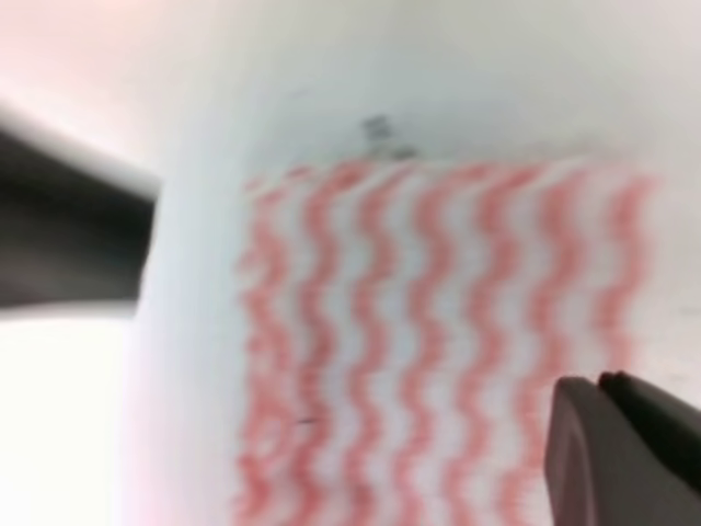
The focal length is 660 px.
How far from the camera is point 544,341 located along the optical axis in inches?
6.13

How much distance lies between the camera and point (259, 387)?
0.575 ft

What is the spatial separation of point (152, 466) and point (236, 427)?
0.093ft

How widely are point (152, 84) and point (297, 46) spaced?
4.1 cm

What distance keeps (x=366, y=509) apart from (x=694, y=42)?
13.6 centimetres

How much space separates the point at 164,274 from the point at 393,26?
8.7 cm

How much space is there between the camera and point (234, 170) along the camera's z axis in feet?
0.566

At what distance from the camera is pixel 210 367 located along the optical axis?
179 mm

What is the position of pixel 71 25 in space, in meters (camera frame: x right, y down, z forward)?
(-0.072, -0.070, 0.182)

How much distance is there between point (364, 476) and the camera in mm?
171

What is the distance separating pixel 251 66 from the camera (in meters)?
0.171

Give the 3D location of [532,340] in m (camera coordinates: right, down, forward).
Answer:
(0.045, 0.013, 0.156)

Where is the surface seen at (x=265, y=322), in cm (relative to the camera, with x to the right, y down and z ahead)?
(-1.9, 1.0, 17.2)

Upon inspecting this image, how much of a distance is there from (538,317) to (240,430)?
82 mm

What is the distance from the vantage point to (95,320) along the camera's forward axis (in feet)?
0.613

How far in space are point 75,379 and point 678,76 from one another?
0.174 m

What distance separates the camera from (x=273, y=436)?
176 mm

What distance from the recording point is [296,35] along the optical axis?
0.169m
